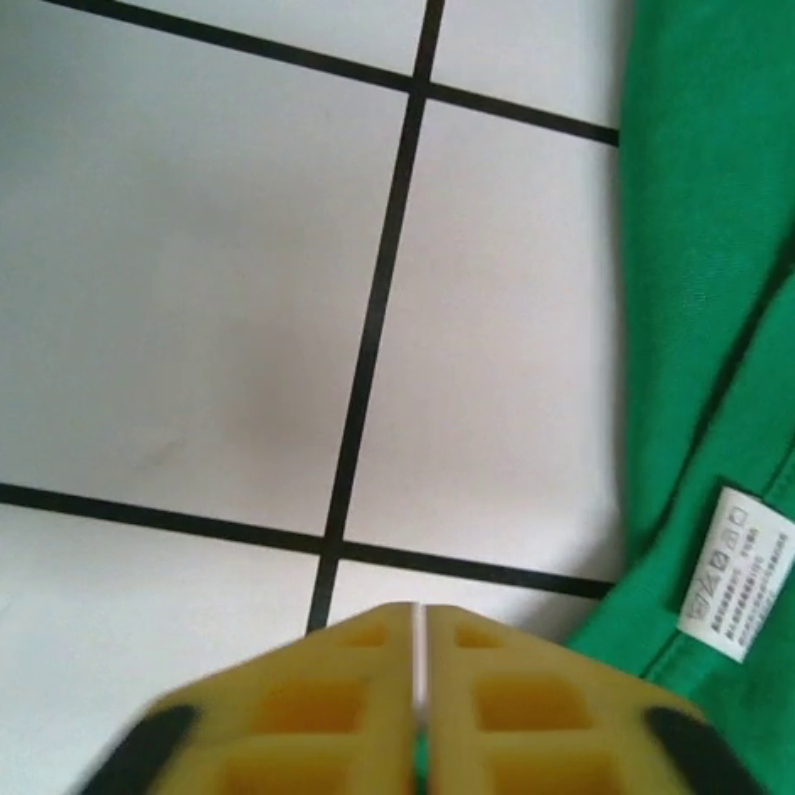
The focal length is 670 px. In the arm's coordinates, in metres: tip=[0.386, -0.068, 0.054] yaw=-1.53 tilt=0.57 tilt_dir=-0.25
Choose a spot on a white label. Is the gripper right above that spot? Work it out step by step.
White label: pixel (738, 569)
Spot straight below the gripper: (378, 576)
Error right in the picture ≈ 0.075 m
Error up in the picture ≈ 0.001 m
Picture right, in the arm's axes = (cos(yaw), sin(yaw)) = (cos(-1.53), sin(-1.53)) = (0.041, -0.999)
Picture up, in the arm's axes = (-sin(yaw), cos(yaw)) = (0.999, 0.041)
Move = error right × picture right + error up × picture up = 0.075 × (0.041, -0.999) + 0.001 × (0.999, 0.041) = (0.004, -0.075) m
Target = tip + move = (0.386, -0.068) + (0.004, -0.075) = (0.390, -0.143) m
Length of the move = √(0.004² + (-0.075)²) = 0.075 m
Lined up (within 0.02 m)? 0.075 ≥ 0.02, so no
